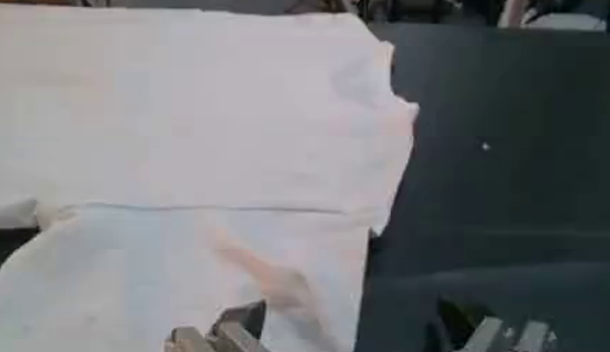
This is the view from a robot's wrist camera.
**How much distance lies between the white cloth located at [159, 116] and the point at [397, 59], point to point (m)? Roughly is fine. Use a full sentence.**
The real-world distance between the white cloth located at [159, 116] and the point at [397, 59] is approximately 0.26 m.

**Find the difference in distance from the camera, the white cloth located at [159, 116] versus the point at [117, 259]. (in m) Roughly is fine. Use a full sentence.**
The additional distance from the camera to the white cloth located at [159, 116], beyond the point at [117, 259], is 0.15 m.

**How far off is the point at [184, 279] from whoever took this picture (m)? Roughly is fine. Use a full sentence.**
The distance between the lens and the point at [184, 279] is 0.24 m.

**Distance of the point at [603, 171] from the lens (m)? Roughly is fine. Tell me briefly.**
The depth of the point at [603, 171] is 0.33 m.

